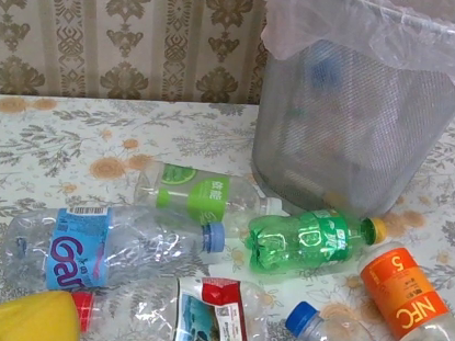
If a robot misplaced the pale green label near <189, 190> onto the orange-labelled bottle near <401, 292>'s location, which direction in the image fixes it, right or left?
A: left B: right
A
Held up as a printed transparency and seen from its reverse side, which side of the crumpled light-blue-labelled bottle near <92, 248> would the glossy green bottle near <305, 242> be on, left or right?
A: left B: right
A
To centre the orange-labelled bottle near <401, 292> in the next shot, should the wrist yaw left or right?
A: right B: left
A
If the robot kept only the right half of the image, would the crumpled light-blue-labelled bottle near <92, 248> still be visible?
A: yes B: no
B
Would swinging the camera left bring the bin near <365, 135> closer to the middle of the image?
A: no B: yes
A
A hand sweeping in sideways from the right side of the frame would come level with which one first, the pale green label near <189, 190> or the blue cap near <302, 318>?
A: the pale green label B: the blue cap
B
